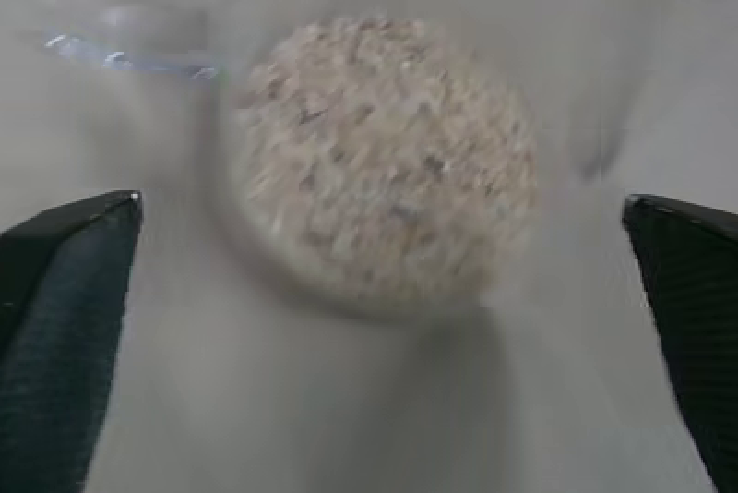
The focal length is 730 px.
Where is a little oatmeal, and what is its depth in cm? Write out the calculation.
Position in the image: (384, 161)
Edge pixels: (261, 63), (500, 265)
Span in pixels = sqrt((500 - 261)**2 + (265 - 63)**2) = 313 px
Physical span ~ 5.8 cm
Distance from the camera = focal length * physical span / span in pixels = 730 * 5.8 / 313 = 13.5 cm
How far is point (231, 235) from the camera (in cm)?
12.0
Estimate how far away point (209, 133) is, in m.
0.13
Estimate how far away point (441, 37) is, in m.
0.15
